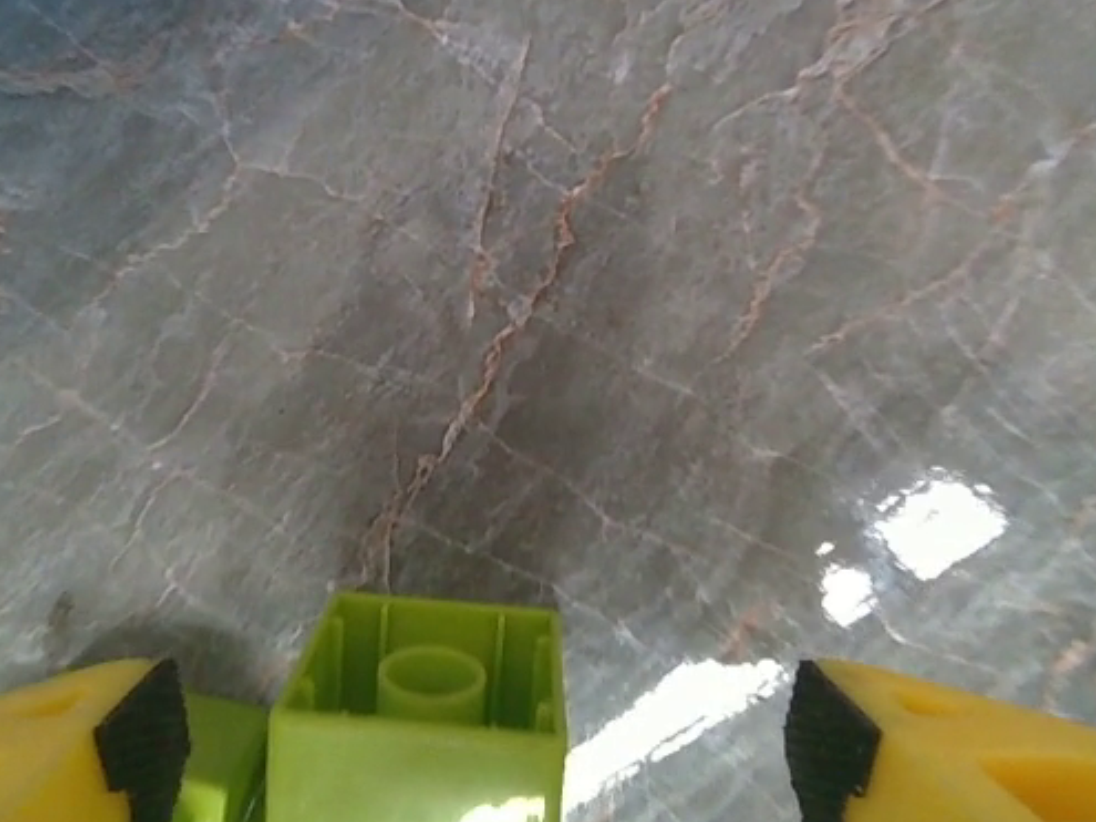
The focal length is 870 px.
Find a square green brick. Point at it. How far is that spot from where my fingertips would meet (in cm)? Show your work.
Where the fingertips would meet: at (486, 699), depth ≈ 9.3 cm
Square green brick: at (417, 745), depth ≈ 8.9 cm
Forward = object depth - fingertip depth = 8.9 - 9.3 = -0.4 cm
Right of the fingertips ≈ -0.7 cm
Down from the fingertips ≈ 0.3 cm
Total distance = √(forward² + right² + down²) = √((-0.4)² + (-0.7)² + 0.3²) = 0.9 cm
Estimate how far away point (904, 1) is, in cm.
10.4
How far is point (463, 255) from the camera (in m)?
0.11
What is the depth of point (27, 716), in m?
0.08
